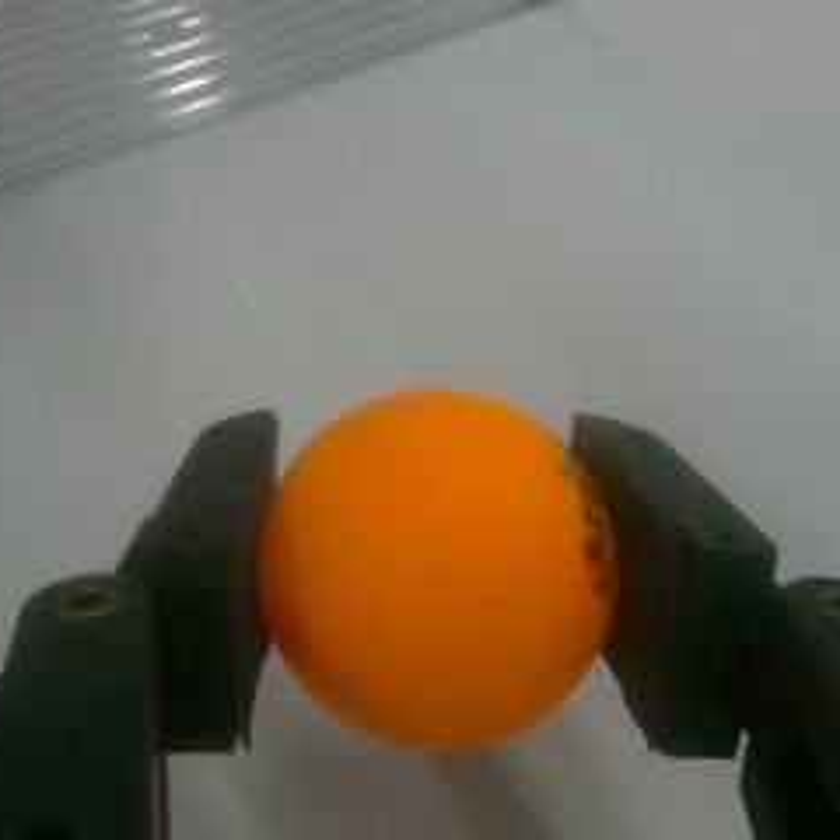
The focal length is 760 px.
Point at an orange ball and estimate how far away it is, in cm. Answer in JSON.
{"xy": [439, 575], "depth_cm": 6.4}
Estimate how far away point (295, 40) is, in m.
0.233
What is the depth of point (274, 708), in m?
0.129
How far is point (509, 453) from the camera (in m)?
0.068
